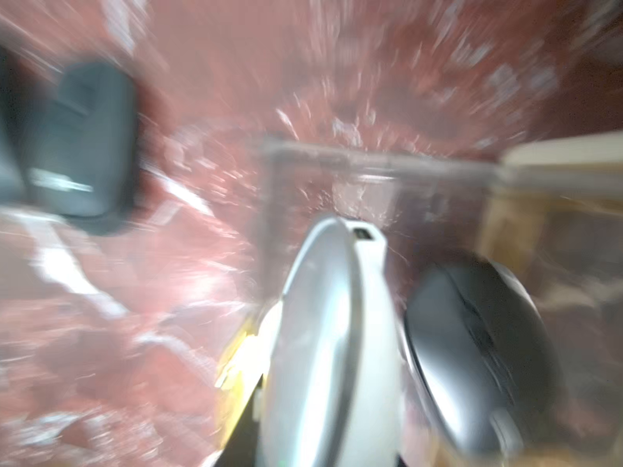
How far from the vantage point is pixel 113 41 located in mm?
163

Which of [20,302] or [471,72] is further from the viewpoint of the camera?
[20,302]

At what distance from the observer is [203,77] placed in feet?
0.54

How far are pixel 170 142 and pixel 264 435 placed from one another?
171 millimetres

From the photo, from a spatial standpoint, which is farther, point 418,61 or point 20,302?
point 20,302

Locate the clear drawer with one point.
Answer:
(378, 157)

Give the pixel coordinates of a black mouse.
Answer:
(474, 347)

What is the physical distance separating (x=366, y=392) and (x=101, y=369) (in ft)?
0.81

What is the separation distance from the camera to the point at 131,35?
0.16 metres

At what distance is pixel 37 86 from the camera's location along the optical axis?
17.1cm

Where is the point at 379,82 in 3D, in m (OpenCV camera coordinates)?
(0.041, -0.086, 0.159)

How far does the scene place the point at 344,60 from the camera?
0.519 feet

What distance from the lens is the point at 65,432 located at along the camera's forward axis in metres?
0.23

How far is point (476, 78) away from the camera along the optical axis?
0.512ft

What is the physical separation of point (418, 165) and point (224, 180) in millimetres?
128

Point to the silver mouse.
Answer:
[326, 343]

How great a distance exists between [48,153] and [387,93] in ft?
0.67

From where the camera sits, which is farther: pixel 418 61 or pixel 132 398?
pixel 132 398

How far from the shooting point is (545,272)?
0.577 ft

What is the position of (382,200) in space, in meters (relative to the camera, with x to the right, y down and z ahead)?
(0.046, -0.020, 0.173)
